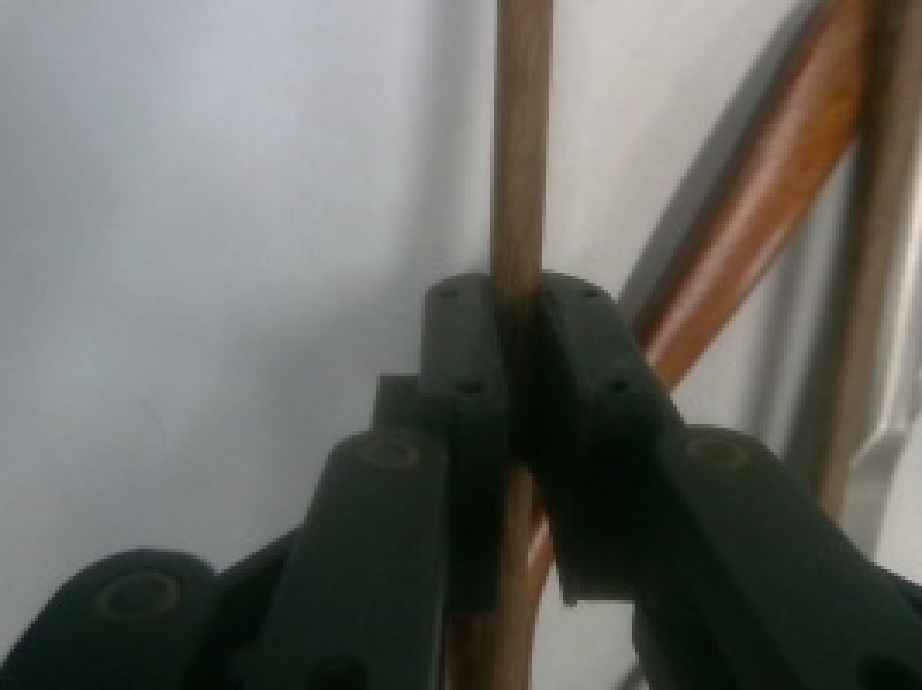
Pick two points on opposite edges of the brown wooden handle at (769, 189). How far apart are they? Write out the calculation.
True span ~ 1.4 cm
Opposite edges: (730, 166), (807, 211)
Span in the image = sqrt((807 - 730)**2 + (211 - 166)**2) = 89 px
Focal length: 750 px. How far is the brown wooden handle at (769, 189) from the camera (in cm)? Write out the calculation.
Depth = focal length * true span / span in the image = 750 * 1.4 / 89 = 11.8 cm
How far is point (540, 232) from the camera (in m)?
0.110
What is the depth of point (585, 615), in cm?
13.4
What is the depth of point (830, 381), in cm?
13.3
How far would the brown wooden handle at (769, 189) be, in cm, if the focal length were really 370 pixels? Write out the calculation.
Depth = focal length * true span / span in the image = 370 * 1.4 / 89 = 5.8 cm
